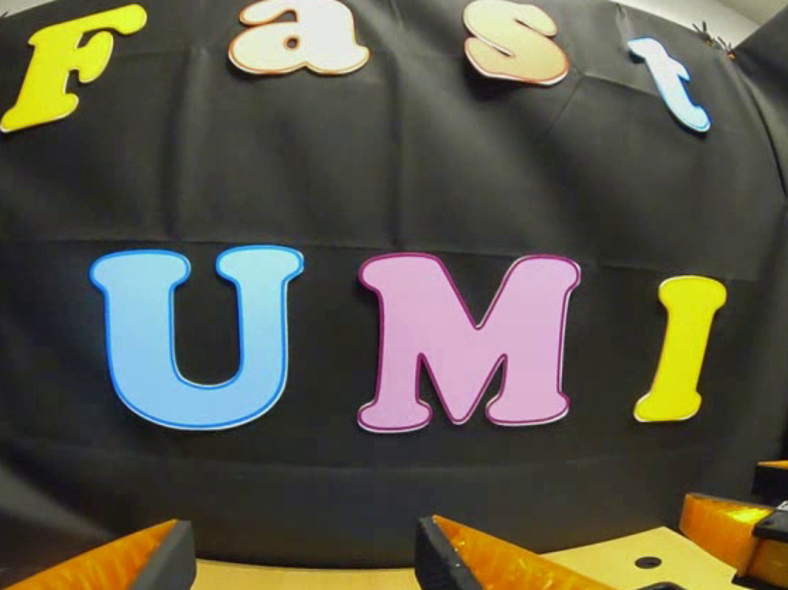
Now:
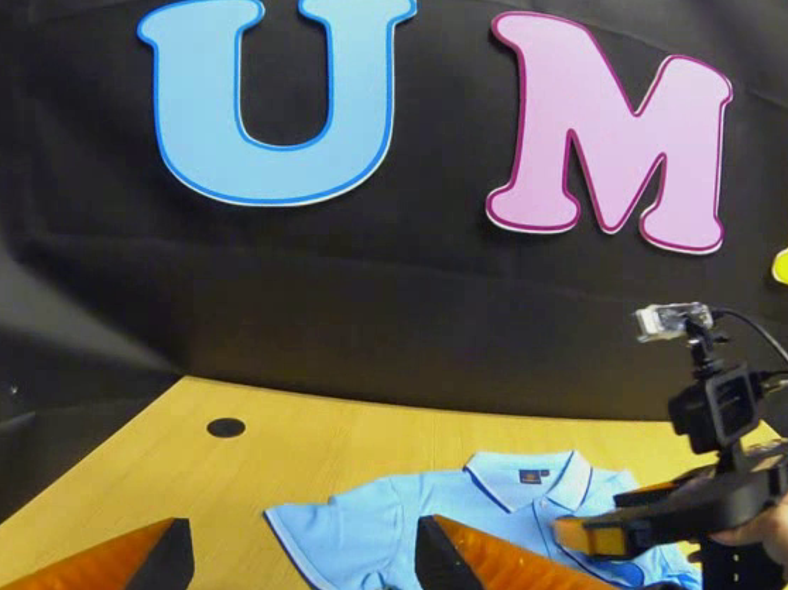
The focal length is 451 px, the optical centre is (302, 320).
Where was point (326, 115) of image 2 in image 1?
[239, 361]
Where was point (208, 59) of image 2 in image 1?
[148, 311]
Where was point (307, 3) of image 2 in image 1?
[222, 263]
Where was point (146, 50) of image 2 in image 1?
[98, 293]
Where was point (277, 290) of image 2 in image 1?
[205, 486]
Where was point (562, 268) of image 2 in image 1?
[426, 454]
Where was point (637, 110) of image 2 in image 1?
[480, 324]
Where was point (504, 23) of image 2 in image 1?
[369, 269]
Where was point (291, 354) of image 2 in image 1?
[221, 533]
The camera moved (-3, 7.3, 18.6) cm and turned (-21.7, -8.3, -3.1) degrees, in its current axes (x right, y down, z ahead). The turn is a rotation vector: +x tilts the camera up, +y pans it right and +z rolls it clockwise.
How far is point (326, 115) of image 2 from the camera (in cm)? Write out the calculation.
Same point in image 1: (239, 361)
Lens distortion: too large to triangulate
Depth ≈ 46.8 cm
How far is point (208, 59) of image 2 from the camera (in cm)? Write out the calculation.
Same point in image 1: (148, 311)
Lens distortion: too large to triangulate
Depth ≈ 46.8 cm
